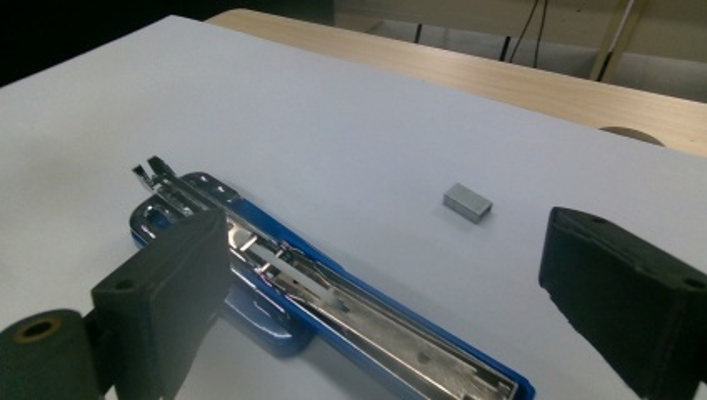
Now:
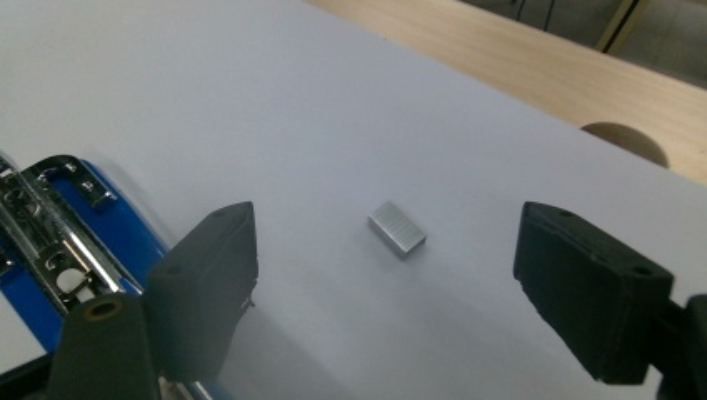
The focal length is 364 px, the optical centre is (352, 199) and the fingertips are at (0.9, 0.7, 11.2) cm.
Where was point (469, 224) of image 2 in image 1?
[522, 194]
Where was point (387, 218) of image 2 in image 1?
[458, 194]
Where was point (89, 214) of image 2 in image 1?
[230, 206]
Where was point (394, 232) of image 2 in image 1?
[466, 202]
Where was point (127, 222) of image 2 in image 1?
[257, 214]
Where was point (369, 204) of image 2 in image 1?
[441, 186]
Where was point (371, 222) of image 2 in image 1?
[446, 197]
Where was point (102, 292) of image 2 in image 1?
[274, 248]
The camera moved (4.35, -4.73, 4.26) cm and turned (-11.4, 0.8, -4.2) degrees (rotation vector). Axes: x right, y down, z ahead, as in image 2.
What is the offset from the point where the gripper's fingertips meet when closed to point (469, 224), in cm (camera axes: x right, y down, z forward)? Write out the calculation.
In image 1: (522, 194)
Lens distortion: small
Without the rotation = (522, 194) rotated by (11.4, -0.8, 4.2) degrees = (522, 133)
Shift in y = 133 − 224 = -91 px
Pixels from centre = 133 − 199 = -66 px
Depth = (focal length × move down − pixels from centre × move ahead) ÷ shift = (364 × (-4.73) − (-66) × 4.26) ÷ (-91) = (-1721.72 − (-281.16)) ÷ (-91) = -1440.56 ÷ (-91) = 15.8 cm
Right of the camera = (x − centre x) × depth ÷ focal length = (469 − 352) × 15.8 ÷ 364 = 5.1 cm
Down from the camera = (y − centre y) × depth ÷ focal length = (224 − 199) × 15.8 ÷ 364 = 1.1 cm
From the fingertips = (right, down, depth) − fingertips = (5.1, 1.1, 15.8) − (0.9, 0.7, 11.2) = (4.2, 0.4, 4.6) cm
Would the fingertips close on that exact spot? no
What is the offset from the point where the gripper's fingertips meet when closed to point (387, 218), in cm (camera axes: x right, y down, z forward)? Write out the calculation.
In image 1: (458, 194)
Lens distortion: small
Without the rotation = (458, 194) rotated by (11.4, -0.8, 4.2) degrees = (457, 128)
Shift in y = 128 − 218 = -90 px
Pixels from centre = 128 − 199 = -71 px
Depth = (focal length × move down − pixels from centre × move ahead) ÷ shift = (364 × (-4.73) − (-71) × 4.26) ÷ (-90) = (-1721.72 − (-302.46)) ÷ (-90) = -1419.26 ÷ (-90) = 15.8 cm
Right of the camera = (x − centre x) × depth ÷ focal length = (387 − 352) × 15.8 ÷ 364 = 1.5 cm
Down from the camera = (y − centre y) × depth ÷ focal length = (218 − 199) × 15.8 ÷ 364 = 0.8 cm
From the fingertips = (right, down, depth) − fingertips = (1.5, 0.8, 15.8) − (0.9, 0.7, 11.2) = (0.6, 0.1, 4.6) cm
Would the fingertips close on that exact spot? no
